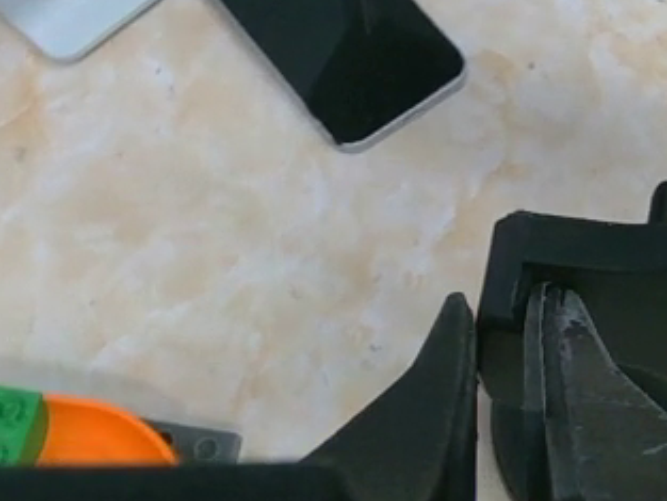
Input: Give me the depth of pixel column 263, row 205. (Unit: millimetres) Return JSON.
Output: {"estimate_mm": 393}
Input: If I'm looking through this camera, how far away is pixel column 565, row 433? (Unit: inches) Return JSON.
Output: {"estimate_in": 3.5}
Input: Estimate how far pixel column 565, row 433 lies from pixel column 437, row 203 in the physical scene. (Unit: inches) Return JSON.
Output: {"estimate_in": 11.7}
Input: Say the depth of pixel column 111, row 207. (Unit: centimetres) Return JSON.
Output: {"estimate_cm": 40.1}
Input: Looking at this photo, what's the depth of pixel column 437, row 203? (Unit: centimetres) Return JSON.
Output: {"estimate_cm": 38.3}
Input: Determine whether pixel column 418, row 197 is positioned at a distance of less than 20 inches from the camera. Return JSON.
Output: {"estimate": true}
